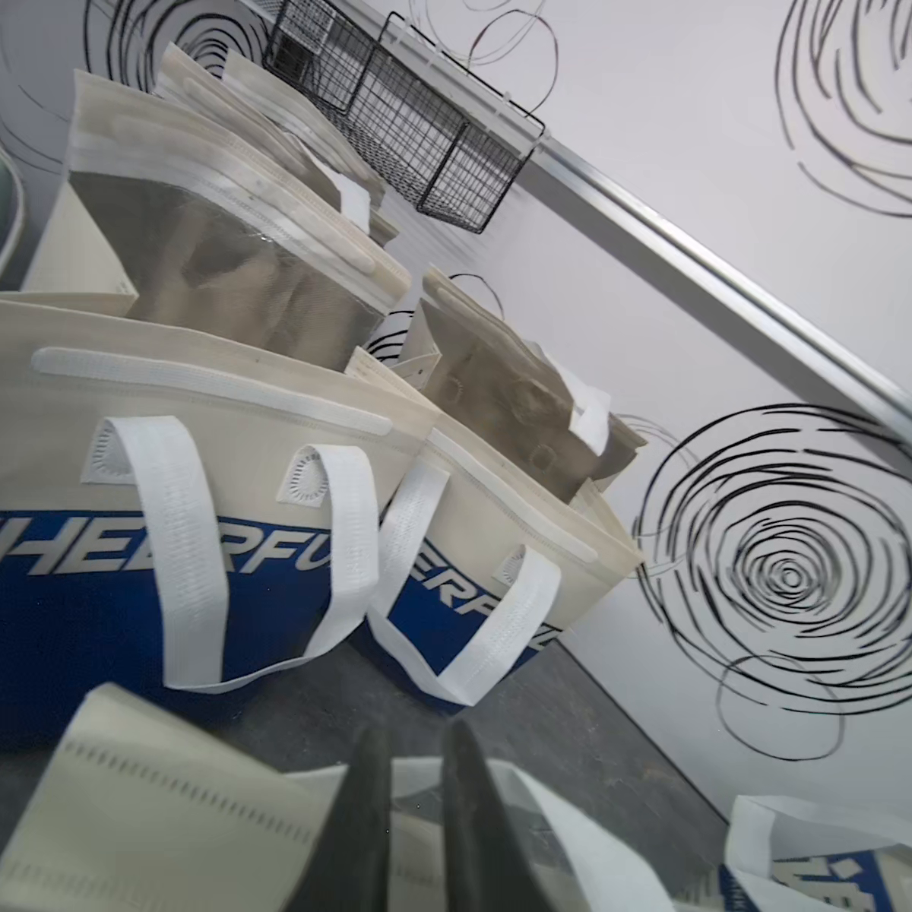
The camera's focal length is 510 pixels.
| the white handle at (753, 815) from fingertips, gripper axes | 23.3 cm right, 28.0 cm down and 15.2 cm forward |
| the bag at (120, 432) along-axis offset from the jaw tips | 10.5 cm |
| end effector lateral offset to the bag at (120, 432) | 10.9 cm left |
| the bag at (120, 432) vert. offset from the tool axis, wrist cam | 1.2 cm up |
